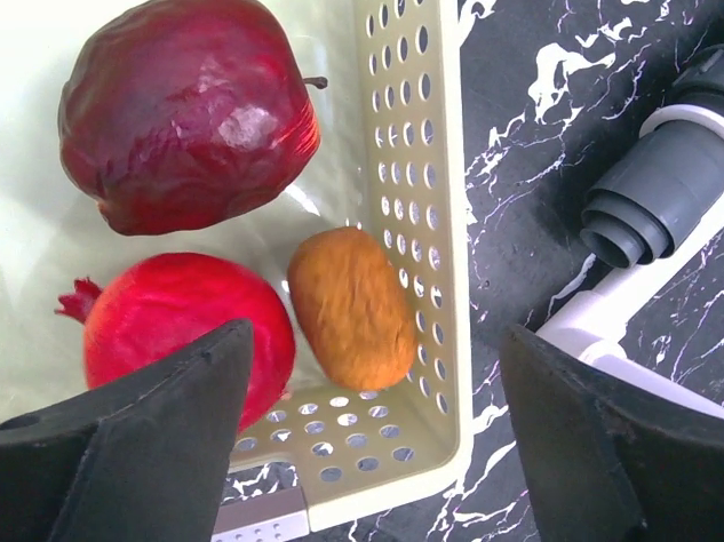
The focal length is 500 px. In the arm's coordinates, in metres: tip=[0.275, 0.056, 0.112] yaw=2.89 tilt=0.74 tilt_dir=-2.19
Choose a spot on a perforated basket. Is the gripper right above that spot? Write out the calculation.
Perforated basket: pixel (7, 236)
Going straight down, the gripper lands at: (342, 301)
Gap right in the picture ≈ -0.123 m
Gap up in the picture ≈ 0.022 m
Picture right, in the arm's axes = (cos(yaw), sin(yaw)) = (cos(2.89), sin(2.89)) = (-0.969, 0.249)
Picture up, in the arm's axes = (-sin(yaw), cos(yaw)) = (-0.249, -0.969)
Move = gap right · picture right + gap up · picture up = -0.123 · (-0.969, 0.249) + 0.022 · (-0.249, -0.969) = (0.114, -0.052) m
Goal = tip + move = (0.275, 0.056) + (0.114, -0.052) = (0.389, 0.004) m
Length of the move = √(0.114² + (-0.052)²) = 0.125 m
Lined up (within 0.02 m)? 0.125 ≥ 0.02, so no
